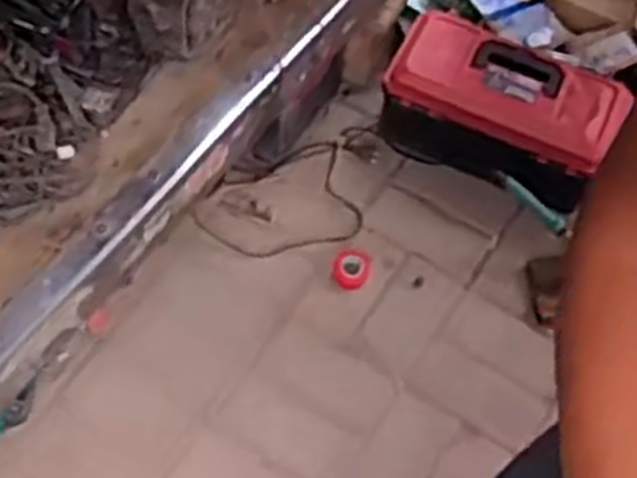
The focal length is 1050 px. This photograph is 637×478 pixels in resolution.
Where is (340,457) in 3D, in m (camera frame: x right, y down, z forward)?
(0.030, 0.303, 1.459)

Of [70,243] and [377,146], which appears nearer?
[70,243]

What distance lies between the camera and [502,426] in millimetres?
1506

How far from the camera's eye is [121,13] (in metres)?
1.47

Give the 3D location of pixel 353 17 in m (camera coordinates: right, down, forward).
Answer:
(0.055, -0.344, 1.638)

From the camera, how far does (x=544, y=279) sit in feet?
5.39

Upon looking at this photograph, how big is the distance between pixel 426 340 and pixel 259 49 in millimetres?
493

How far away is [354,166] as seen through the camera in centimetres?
176.7

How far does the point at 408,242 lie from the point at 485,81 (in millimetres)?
282

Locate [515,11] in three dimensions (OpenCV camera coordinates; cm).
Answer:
(33.6, -38.9, 180.2)

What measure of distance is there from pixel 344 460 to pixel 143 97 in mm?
568

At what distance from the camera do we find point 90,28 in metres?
1.45

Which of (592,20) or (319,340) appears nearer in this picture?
(319,340)

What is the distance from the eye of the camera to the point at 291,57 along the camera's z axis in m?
1.50

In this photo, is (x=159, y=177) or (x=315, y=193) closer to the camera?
(x=159, y=177)

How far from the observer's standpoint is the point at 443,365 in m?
1.55

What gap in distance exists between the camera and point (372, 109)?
1859mm

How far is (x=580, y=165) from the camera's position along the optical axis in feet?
5.28

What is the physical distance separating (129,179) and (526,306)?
0.64 m

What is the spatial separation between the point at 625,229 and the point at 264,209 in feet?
4.36

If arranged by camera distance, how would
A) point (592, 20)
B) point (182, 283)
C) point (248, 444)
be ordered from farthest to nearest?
1. point (592, 20)
2. point (182, 283)
3. point (248, 444)

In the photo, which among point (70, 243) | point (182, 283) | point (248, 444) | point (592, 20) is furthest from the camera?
point (592, 20)

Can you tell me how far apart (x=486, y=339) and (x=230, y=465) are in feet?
1.41
